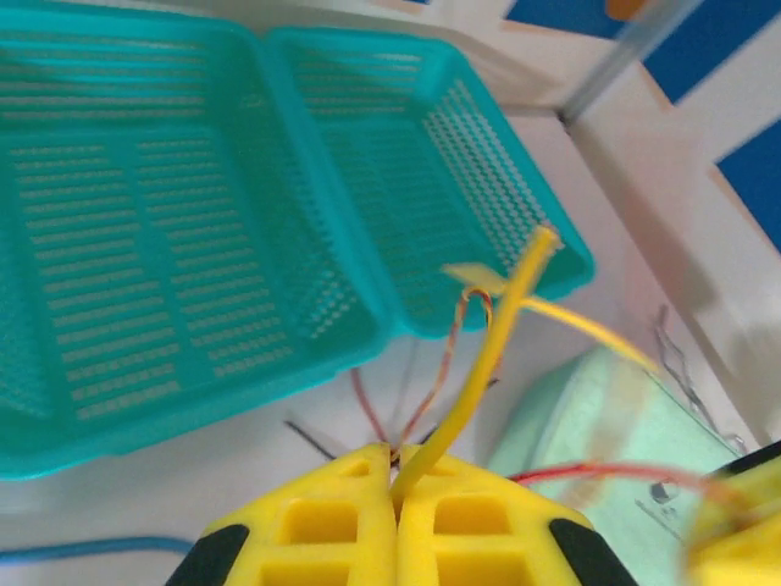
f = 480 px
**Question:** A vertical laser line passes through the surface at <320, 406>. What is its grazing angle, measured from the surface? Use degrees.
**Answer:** 90°.

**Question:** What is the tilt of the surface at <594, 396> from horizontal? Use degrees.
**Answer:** 4°.

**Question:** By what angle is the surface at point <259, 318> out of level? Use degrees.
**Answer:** 2°.

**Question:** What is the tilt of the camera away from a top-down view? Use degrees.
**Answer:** 37°.

